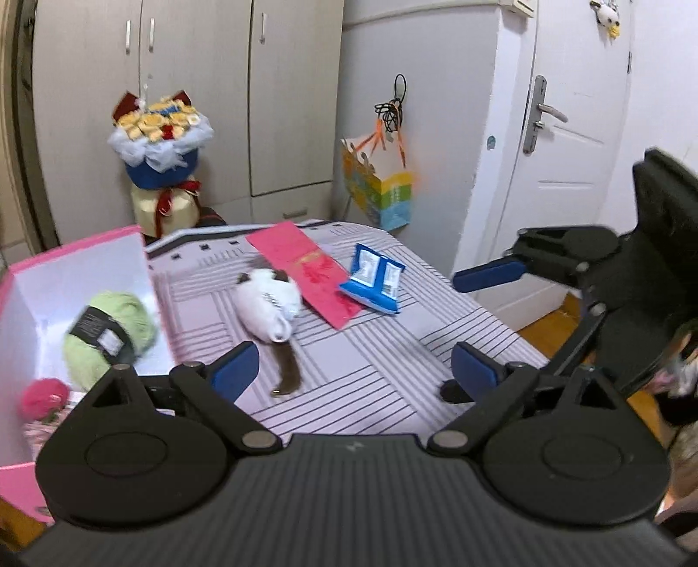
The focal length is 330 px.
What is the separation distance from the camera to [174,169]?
673 millimetres

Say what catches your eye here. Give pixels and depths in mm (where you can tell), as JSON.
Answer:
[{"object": "white plush toy", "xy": [268, 308], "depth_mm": 329}, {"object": "pink box", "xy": [79, 249], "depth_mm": 293}, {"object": "gift bag", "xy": [382, 192], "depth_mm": 849}, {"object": "pink pompom", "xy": [44, 395]}, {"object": "green yarn ball", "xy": [109, 336], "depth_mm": 251}, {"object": "striped tablecloth", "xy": [371, 375], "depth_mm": 337}]

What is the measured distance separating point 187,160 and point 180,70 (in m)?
0.34

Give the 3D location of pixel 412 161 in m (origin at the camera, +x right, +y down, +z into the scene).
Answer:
(0.174, -0.312, 0.892)

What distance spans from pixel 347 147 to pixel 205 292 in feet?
2.18

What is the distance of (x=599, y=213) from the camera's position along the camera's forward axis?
1.18 meters

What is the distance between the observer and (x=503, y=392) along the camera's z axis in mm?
79

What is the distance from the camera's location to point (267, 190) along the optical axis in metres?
1.13

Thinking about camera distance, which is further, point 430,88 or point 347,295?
point 430,88

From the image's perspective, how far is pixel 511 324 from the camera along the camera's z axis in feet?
4.11

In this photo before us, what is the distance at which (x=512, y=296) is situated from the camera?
1.12 metres

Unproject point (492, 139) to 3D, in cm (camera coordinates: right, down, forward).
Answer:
(33.5, -31.1, 68.4)

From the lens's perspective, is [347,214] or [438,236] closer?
[438,236]

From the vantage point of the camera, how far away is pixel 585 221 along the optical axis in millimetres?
1128

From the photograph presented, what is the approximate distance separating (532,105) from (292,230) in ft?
2.27

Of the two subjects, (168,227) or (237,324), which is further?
(168,227)

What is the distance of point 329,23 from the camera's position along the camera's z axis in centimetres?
90.7

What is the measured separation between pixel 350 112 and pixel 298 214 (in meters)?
0.45
